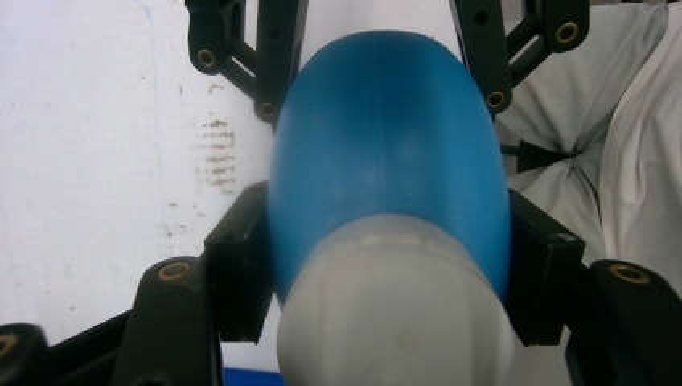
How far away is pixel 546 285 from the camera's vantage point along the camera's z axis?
0.071 metres

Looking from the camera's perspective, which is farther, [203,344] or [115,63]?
[115,63]

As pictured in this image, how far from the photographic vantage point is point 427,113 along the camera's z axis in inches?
2.63

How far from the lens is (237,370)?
37.1 centimetres

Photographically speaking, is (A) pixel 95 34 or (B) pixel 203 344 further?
(A) pixel 95 34

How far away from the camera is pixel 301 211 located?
0.069 m

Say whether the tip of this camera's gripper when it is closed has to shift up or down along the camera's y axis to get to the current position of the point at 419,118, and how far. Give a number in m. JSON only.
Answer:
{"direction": "up", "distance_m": 0.022}

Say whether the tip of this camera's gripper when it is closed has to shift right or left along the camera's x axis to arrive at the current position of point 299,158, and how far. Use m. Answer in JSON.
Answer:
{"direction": "left", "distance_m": 0.018}

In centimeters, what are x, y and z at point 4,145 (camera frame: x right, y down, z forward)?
(-34.6, -4.9, 35.6)

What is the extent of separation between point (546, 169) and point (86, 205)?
1.843 feet

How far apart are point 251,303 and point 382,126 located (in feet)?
0.151

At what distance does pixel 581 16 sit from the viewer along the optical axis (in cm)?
8.1

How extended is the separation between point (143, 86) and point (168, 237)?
0.494 ft

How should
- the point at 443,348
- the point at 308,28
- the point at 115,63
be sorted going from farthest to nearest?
the point at 115,63 > the point at 308,28 > the point at 443,348

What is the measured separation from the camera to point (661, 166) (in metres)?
0.369

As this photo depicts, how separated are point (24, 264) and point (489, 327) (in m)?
0.492

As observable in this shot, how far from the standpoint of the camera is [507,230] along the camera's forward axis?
75 mm

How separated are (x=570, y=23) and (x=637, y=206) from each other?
0.415m

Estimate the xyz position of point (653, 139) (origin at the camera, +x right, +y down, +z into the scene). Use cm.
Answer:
(33.5, -5.8, 37.2)

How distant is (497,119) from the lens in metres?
0.468

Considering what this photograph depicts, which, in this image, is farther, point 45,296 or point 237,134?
point 45,296

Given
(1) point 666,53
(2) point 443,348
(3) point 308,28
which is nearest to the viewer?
(2) point 443,348

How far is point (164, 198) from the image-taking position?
350 mm

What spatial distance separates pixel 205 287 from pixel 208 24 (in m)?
0.073

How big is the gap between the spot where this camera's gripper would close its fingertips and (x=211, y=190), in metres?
0.269

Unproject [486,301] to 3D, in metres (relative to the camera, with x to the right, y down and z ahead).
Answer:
(0.023, 0.017, 0.055)

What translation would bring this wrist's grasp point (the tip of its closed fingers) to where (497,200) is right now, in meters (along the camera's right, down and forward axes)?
(0.022, -0.006, -0.042)
